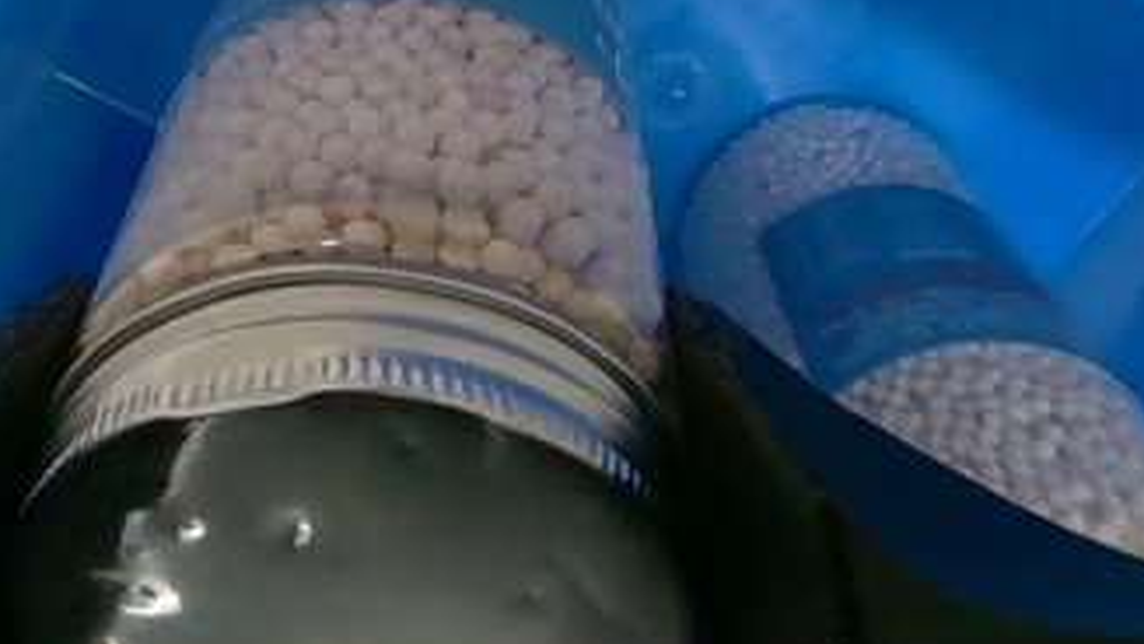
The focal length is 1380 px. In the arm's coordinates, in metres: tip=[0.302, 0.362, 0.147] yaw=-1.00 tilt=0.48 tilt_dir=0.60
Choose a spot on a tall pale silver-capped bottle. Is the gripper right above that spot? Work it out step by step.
Tall pale silver-capped bottle: at (435, 43)
Where the gripper would land: (376, 306)
Gap right in the picture: about 0.006 m
Gap up in the picture: about 0.028 m
Picture right, in the arm's axes = (cos(yaw), sin(yaw)) = (cos(-1.00), sin(-1.00)) = (0.540, -0.841)
Picture up, in the arm's axes = (-sin(yaw), cos(yaw)) = (0.841, 0.540)
Move = gap right * picture right + gap up * picture up = 0.006 * (0.540, -0.841) + 0.028 * (0.841, 0.540) = (0.027, 0.010) m
Target = tip + move = (0.302, 0.362) + (0.027, 0.010) = (0.329, 0.372) m
Length of the move = sqrt(0.027^2 + 0.010^2) = 0.029 m
Lined up (within 0.02 m)? 0.029 >= 0.02, so no
